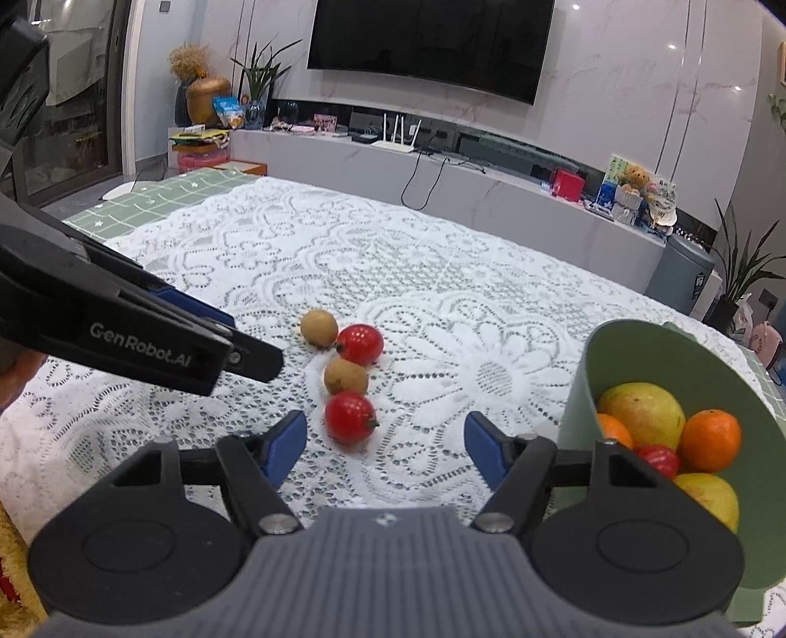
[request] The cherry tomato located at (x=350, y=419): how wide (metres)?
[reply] 0.028
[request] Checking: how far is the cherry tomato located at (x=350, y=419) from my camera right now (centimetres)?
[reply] 19.1
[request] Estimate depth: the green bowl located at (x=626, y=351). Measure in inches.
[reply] 8.3
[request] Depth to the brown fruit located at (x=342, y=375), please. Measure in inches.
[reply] 8.5
